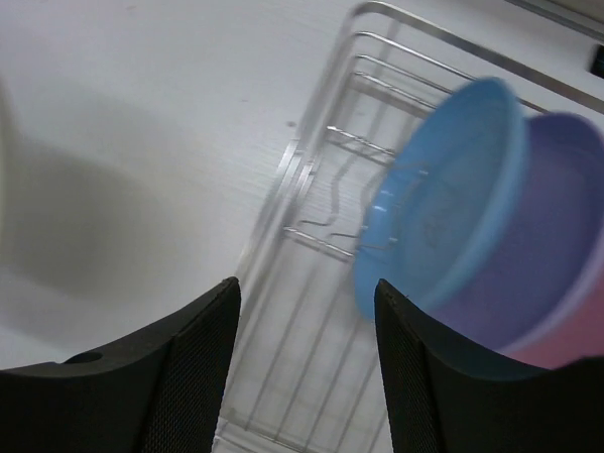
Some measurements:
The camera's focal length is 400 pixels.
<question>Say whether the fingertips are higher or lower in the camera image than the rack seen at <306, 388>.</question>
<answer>higher</answer>
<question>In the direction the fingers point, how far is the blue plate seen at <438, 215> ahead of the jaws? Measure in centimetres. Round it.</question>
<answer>13 centimetres</answer>
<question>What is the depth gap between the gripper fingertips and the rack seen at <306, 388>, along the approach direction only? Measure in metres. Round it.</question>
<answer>0.06 metres</answer>
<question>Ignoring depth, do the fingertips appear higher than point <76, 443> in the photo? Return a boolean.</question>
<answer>true</answer>
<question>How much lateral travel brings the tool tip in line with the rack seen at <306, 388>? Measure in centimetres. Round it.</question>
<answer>1 centimetre left</answer>
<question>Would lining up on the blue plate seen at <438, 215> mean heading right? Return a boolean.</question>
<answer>true</answer>
